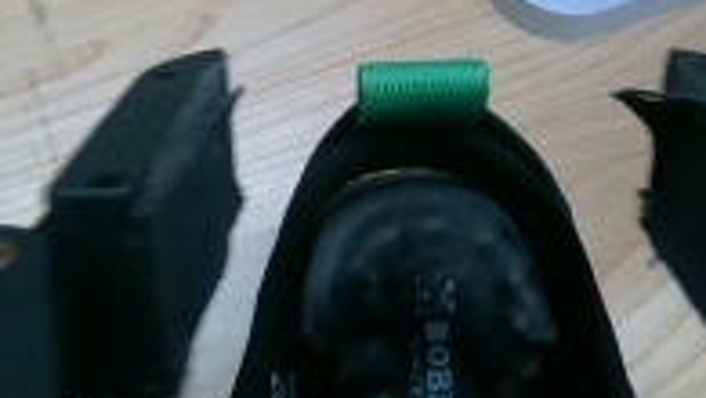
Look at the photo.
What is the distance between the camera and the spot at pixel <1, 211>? Approximately 0.203 m
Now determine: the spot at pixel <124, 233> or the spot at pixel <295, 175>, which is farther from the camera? The spot at pixel <295, 175>
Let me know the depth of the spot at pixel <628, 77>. Approximately 0.241 m
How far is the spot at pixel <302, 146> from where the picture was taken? Approximately 0.219 m
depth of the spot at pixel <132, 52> Approximately 0.232 m
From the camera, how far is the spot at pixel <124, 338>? Approximately 0.080 m
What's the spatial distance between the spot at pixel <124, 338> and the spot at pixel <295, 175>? Approximately 0.135 m
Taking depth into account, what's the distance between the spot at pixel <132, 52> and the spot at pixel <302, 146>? Approximately 0.060 m
